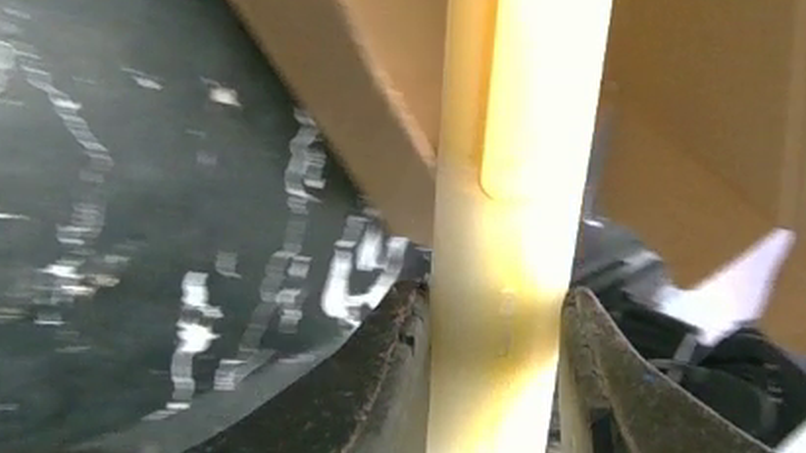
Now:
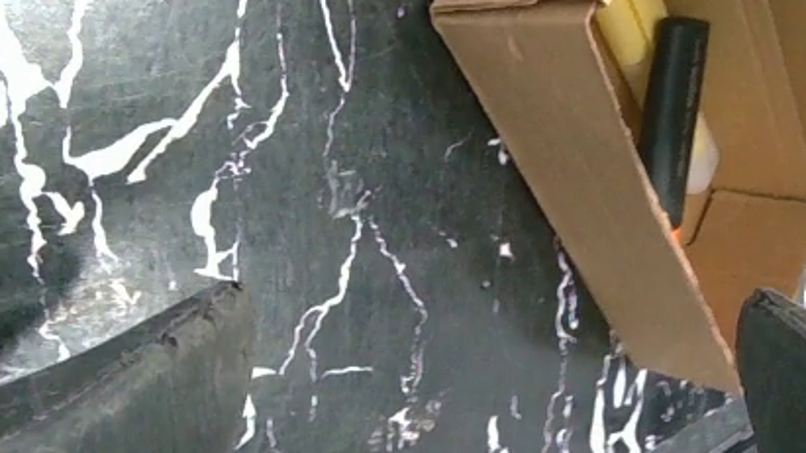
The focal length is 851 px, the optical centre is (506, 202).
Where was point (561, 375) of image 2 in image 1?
[292, 234]
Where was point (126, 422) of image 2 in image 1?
on the gripper
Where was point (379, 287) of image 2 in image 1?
[29, 125]
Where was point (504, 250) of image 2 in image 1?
[223, 96]
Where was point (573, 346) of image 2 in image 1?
[315, 205]
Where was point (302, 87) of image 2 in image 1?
out of view
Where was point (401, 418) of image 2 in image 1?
[63, 271]
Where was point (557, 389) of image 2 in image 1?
[282, 248]
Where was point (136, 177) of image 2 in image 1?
out of view
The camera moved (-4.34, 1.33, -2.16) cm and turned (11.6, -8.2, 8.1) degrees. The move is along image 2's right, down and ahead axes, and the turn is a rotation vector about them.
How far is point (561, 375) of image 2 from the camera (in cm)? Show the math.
Match in image 1: (292, 234)
Lens distortion: small
Corrected for the turn = (292, 234) rotated by (-11.6, 8.2, -8.1) degrees = (432, 429)
Disparity in x = 432 − 561 = -129 px
Pixels from centre = 432 − 506 = -74 px
Depth = (focal length × move right − pixels from centre × move ahead) ÷ disparity = (851 × (-4.34) − (-74) × (-2.16)) ÷ (-129) = (-3693.34 − 159.84) ÷ (-129) = -3853.18 ÷ (-129) = 29.9 cm
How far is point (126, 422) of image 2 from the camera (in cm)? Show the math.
Match in image 1: it moves with the camera, so can't triangulate
Depth ≈ 9.8 cm
